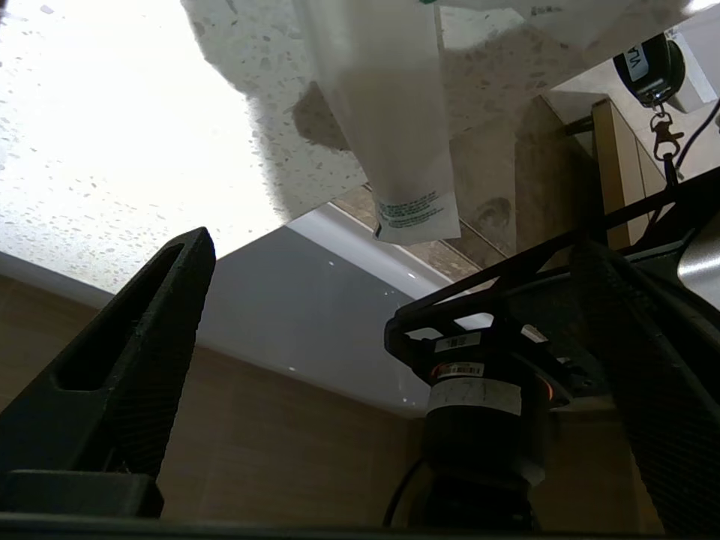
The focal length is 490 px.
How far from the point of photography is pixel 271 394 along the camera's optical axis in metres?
1.674

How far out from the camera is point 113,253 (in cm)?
29.1

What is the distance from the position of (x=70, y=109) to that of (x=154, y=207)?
0.064 meters

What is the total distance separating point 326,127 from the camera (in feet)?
0.567

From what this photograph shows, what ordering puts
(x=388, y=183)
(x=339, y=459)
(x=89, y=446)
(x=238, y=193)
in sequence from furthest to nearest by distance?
(x=339, y=459), (x=238, y=193), (x=388, y=183), (x=89, y=446)

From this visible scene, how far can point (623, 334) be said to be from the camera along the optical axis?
9.8cm

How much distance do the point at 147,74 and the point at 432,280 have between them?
0.677m

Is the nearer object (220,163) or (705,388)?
(705,388)

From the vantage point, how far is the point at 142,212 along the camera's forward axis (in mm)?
242

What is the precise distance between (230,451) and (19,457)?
1.610 metres

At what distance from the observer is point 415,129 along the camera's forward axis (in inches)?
6.31

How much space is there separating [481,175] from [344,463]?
1.332m

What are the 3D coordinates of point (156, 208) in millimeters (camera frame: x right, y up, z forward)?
(-101, 31, 236)

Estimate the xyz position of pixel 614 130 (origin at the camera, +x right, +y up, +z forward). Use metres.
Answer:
(0.602, 0.330, 1.153)

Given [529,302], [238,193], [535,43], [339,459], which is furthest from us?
[339,459]

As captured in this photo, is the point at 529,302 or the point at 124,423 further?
the point at 529,302

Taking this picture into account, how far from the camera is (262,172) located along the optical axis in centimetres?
20.1

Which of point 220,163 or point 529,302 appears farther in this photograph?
point 529,302

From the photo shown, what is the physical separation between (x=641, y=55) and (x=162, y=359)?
325 millimetres

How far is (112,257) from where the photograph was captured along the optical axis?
295mm

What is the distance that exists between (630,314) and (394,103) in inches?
3.73

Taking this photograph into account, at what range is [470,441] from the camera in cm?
32.2

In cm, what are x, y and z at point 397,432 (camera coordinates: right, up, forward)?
(15.6, -69.5, 206.8)
